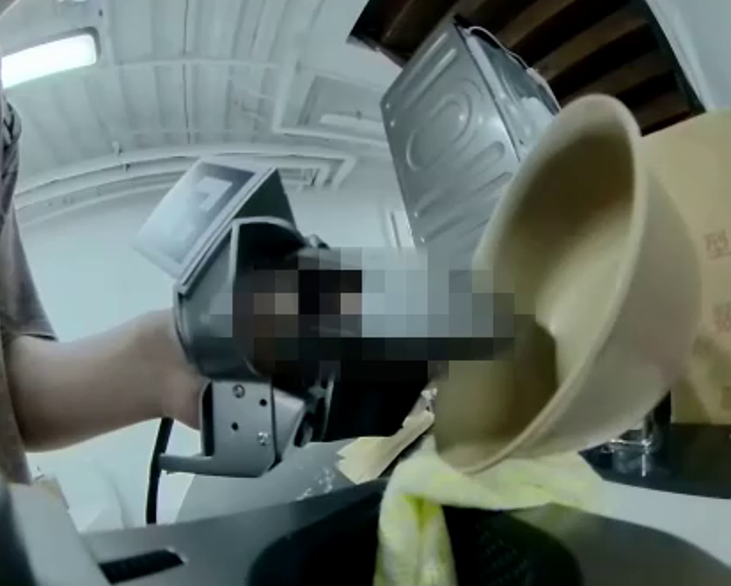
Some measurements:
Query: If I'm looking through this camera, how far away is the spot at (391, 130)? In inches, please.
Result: 38.8 inches
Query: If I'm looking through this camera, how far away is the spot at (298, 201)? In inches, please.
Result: 95.7 inches
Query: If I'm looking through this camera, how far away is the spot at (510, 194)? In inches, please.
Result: 4.7 inches
